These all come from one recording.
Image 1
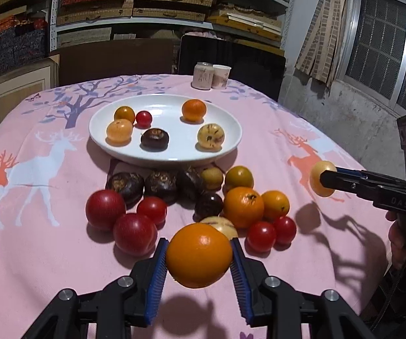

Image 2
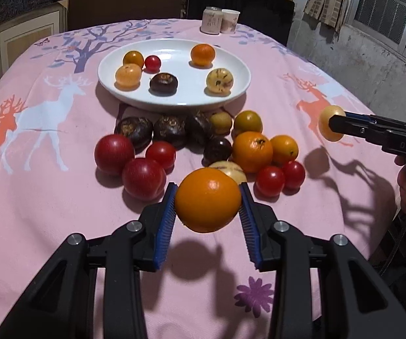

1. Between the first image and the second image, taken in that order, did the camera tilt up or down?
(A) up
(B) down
(B) down
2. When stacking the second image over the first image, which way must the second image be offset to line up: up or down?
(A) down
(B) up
(A) down
